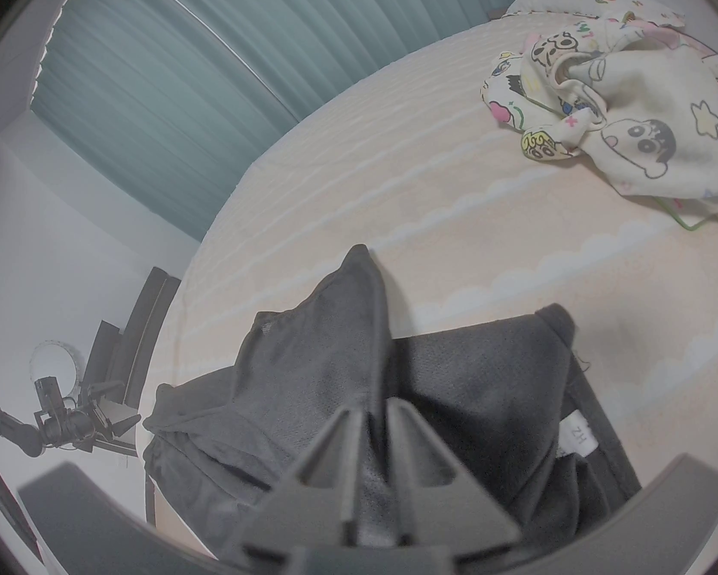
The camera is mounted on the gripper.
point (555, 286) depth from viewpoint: 9.3 cm
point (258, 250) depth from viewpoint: 33.2 cm
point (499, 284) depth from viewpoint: 11.3 cm
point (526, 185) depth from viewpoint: 12.8 cm
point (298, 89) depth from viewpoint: 104.4 cm
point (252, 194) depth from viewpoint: 61.5 cm
